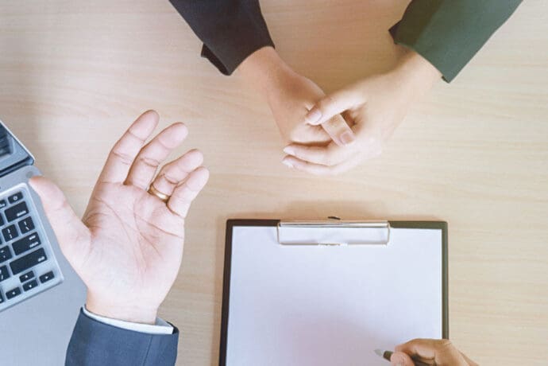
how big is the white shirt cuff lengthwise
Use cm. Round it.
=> close to 9 centimetres
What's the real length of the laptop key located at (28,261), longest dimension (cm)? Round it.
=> 4 centimetres or so.
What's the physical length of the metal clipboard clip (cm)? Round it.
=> That's around 11 centimetres.
